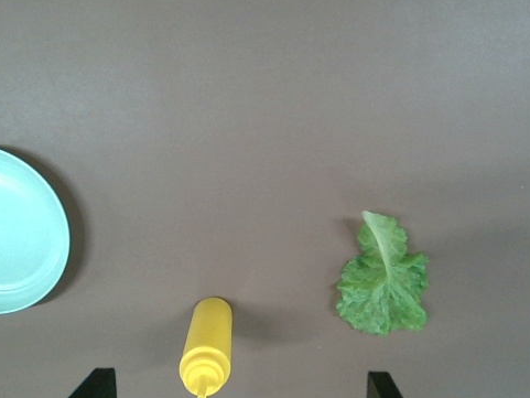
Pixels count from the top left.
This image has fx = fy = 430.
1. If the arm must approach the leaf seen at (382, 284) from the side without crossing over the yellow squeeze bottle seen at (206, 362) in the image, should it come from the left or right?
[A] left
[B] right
[B] right
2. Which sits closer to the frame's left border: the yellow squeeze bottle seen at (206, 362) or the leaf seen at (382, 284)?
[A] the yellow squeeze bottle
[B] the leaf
[A] the yellow squeeze bottle
